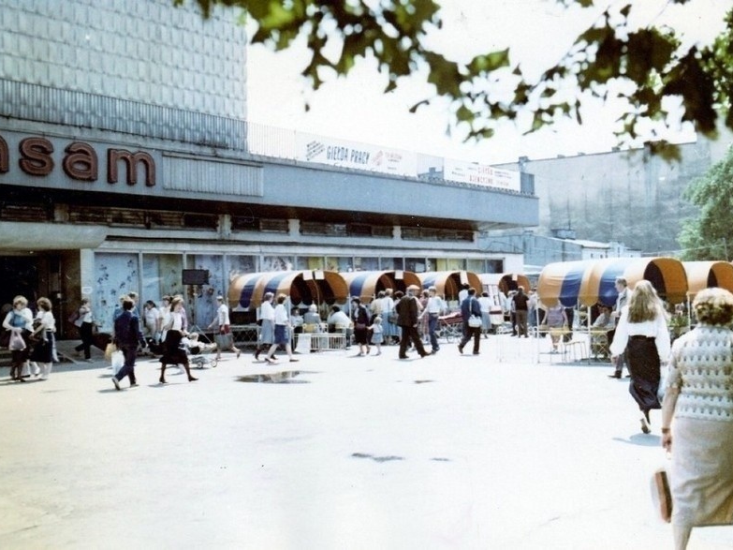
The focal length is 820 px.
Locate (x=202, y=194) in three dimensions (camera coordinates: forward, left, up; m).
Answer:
(29.17, 5.82, 2.86)

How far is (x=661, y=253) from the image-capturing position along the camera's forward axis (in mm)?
57981

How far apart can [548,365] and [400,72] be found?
1522 centimetres

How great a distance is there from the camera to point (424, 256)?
40.8 m

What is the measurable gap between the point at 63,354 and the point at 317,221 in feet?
55.6

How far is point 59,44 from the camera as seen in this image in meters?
24.7

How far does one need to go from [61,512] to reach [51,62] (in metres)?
21.8

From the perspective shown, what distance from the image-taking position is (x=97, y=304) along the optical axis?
2646cm

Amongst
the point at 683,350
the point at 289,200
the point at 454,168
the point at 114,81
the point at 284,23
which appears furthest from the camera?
the point at 454,168

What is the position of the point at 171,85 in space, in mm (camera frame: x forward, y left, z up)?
(29059, 6895, 6695)

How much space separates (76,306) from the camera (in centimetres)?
2612

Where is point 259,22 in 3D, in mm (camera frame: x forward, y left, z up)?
(3181, 414, 976)

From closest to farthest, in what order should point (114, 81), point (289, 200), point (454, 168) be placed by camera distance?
point (114, 81) → point (289, 200) → point (454, 168)

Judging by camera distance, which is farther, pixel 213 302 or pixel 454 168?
pixel 454 168

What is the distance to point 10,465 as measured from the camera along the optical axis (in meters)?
8.30

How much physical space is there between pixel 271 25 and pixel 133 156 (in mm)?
25196

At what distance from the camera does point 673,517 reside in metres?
5.04

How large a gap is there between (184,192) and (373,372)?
14.3 m

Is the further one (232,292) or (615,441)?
(232,292)

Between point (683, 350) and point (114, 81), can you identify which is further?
point (114, 81)

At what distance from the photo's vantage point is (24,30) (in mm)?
23447

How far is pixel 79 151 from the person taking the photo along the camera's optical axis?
25604mm

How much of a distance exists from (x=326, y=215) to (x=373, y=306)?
11.7 m
